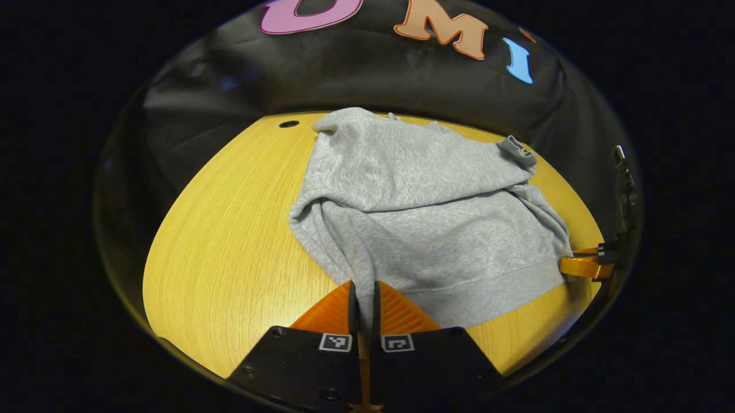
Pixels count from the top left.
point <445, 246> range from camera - 16.7 cm
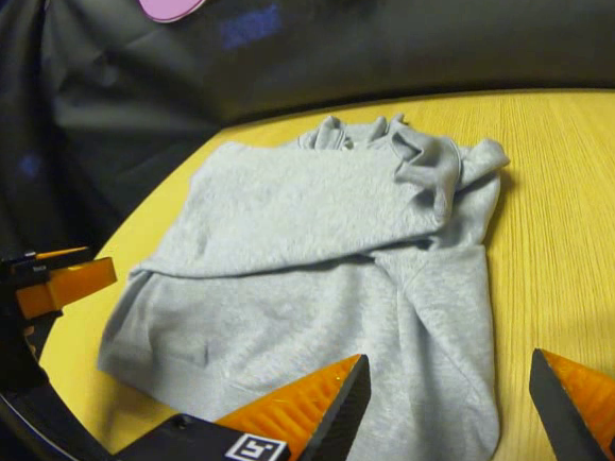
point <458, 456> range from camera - 14.3 cm
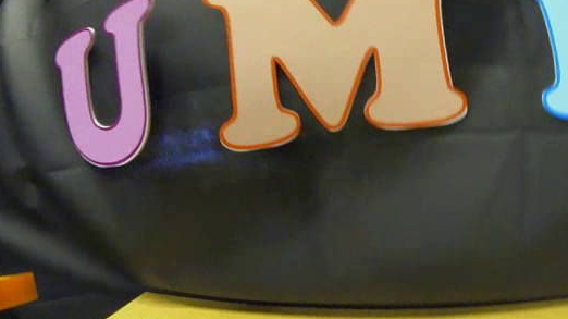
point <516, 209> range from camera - 42.1 cm
